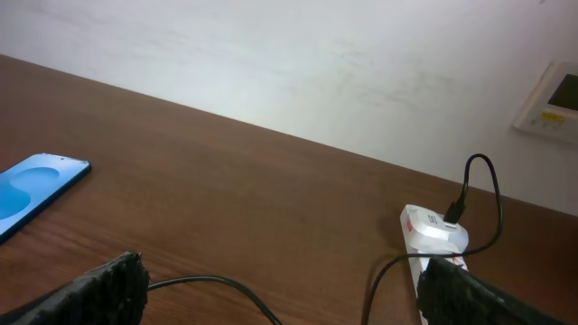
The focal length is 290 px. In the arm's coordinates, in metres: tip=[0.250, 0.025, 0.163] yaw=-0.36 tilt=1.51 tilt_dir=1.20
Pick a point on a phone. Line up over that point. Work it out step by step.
Phone: pixel (34, 181)
Where the gripper would land: below the image
Gap right in the image ≈ -0.266 m
Gap up in the image ≈ 0.215 m
Image right, in the arm's axes = (cos(yaw), sin(yaw)) = (cos(-0.36), sin(-0.36)) = (0.936, -0.352)
Image up, in the arm's axes = (-sin(yaw), cos(yaw)) = (0.352, 0.936)
Move = gap right * image right + gap up * image up = -0.266 * (0.936, -0.352) + 0.215 * (0.352, 0.936) = (-0.173, 0.295) m
Target = tip + move = (0.250, 0.025) + (-0.173, 0.295) = (0.077, 0.320) m
Length of the move = sqrt((-0.173)^2 + 0.295^2) = 0.342 m
Lined up before moving (within 0.02 m)? 0.342 >= 0.02, so no
